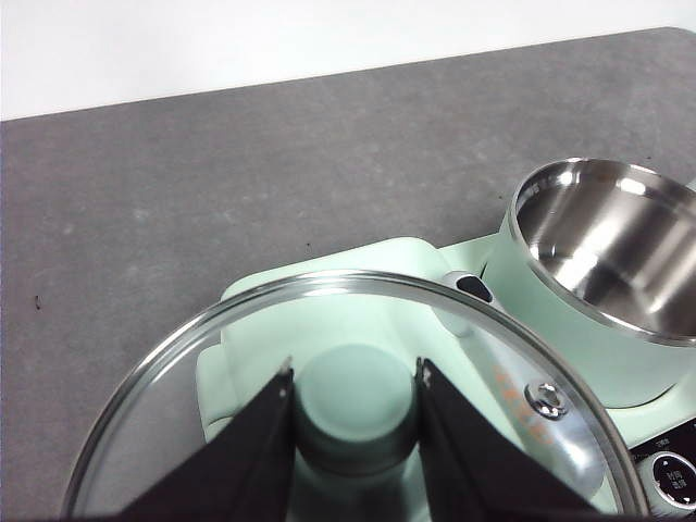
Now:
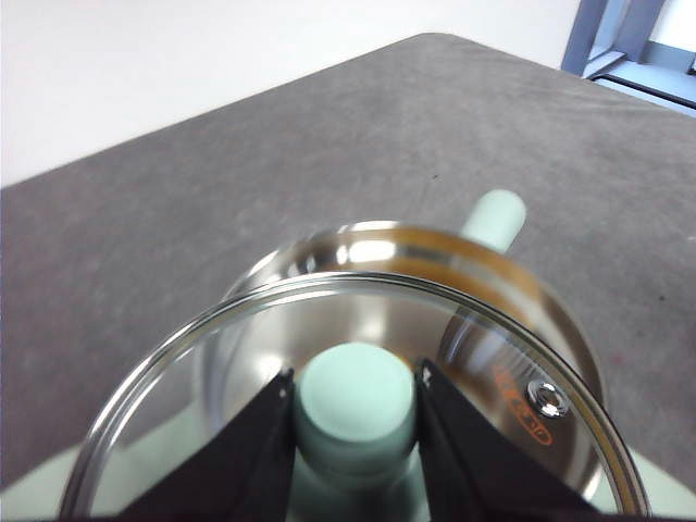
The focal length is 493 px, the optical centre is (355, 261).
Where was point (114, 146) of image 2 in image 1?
[390, 66]
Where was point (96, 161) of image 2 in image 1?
[377, 75]
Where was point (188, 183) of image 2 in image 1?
[443, 109]
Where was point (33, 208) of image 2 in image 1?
[333, 98]
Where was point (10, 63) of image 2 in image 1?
out of view
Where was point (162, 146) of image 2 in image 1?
[425, 75]
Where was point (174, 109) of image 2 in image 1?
[440, 47]
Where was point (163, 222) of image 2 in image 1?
[422, 133]
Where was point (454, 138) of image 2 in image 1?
[674, 130]
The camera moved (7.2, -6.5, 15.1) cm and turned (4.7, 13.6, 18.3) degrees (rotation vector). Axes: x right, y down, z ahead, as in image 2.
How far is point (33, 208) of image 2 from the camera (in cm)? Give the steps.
Match in image 1: (333, 98)
Lens distortion: small
Without the rotation = (333, 98) rotated by (-4.7, -13.6, -18.3) degrees = (170, 169)
Disparity in x = 170 - 33 = 137 px
Pixels from centre = 170 - 355 = -185 px
Depth = (focal length · move right - pixels from centre · move ahead) / disparity = (493 · 7.2 - (-185) · 15.1) / 137 = (3549.6 - (-2793.5)) / 137 = 6343.1 / 137 = 46.3 cm
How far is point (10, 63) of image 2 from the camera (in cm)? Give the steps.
Match in image 1: out of view, so can't triangulate
Depth by eye ≈ 45.0 cm
